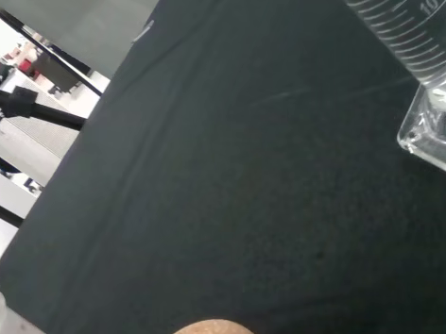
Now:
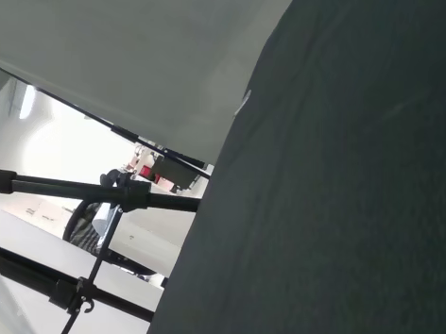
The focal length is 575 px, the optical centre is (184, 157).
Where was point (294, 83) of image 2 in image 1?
[197, 32]
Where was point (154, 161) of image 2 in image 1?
[36, 57]
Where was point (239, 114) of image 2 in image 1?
[138, 43]
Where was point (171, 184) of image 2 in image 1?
[51, 84]
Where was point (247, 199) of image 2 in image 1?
[133, 135]
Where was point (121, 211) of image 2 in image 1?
[2, 116]
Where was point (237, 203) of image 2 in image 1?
[123, 136]
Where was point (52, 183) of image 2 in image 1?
out of view
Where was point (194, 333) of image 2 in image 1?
[62, 250]
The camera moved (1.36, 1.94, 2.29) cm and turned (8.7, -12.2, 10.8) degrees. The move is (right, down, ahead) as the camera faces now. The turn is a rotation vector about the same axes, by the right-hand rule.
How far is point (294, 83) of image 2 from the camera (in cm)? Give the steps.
In image 1: (197, 32)
Lens distortion: small
Without the rotation = (197, 32) rotated by (-8.7, 12.2, -10.8) degrees = (304, 107)
Parallax in y = 107 - 83 = 24 px
Pixels from centre = 107 - 157 = -50 px
Depth = (focal length * move down - pixels from centre * move ahead) / parallax = (575 * 1.94 - (-50) * 2.29) / 24 = (1115.5 - (-114.5)) / 24 = 1230 / 24 = 51.2 cm
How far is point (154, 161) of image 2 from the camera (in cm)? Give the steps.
In image 1: (36, 57)
Lens distortion: small
Without the rotation = (36, 57) rotated by (-8.7, 12.2, -10.8) degrees = (155, 164)
Parallax in y = 164 - 161 = 3 px, too small to triangulate
Depth by eye: about 501.2 cm
